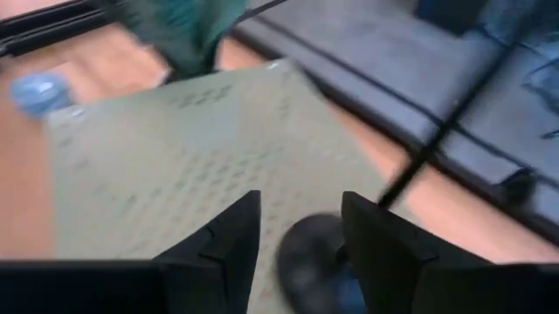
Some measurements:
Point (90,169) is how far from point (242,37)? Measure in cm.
The distance is about 39.6 centimeters.
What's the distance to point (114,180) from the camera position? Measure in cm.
Depth: 18.7 centimeters.
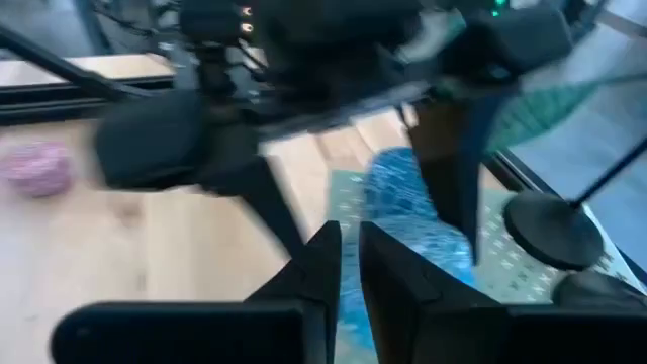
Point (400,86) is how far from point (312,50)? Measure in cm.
The distance is about 4.4 centimeters.
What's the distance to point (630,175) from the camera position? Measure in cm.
Depth: 185.2 centimeters.
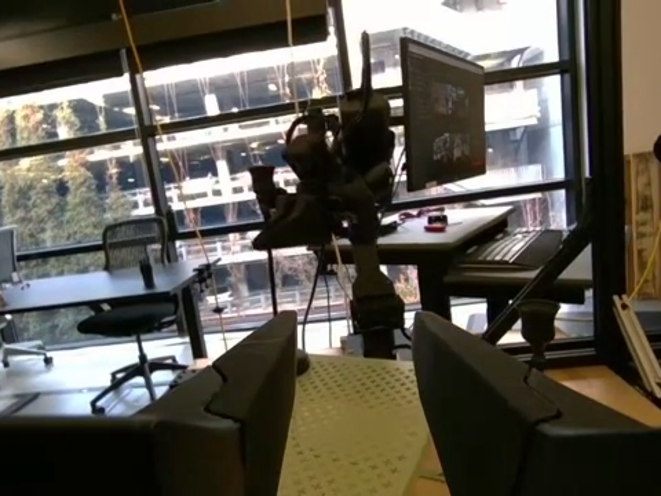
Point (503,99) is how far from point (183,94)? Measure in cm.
The distance is about 240.8 centimeters.
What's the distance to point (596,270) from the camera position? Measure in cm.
Depth: 70.4 centimeters.
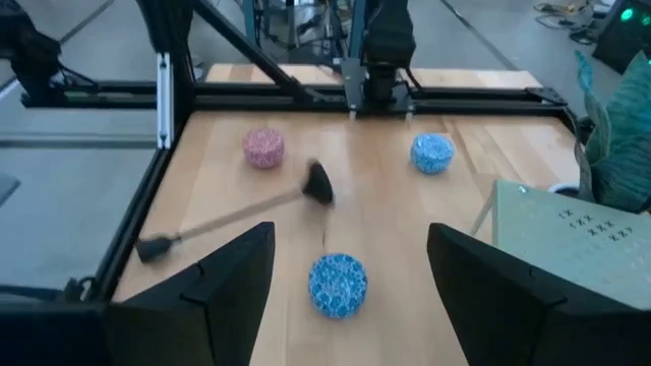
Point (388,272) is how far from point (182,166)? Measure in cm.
The distance is about 33.9 centimeters.
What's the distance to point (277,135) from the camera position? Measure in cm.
Depth: 50.5 centimeters.
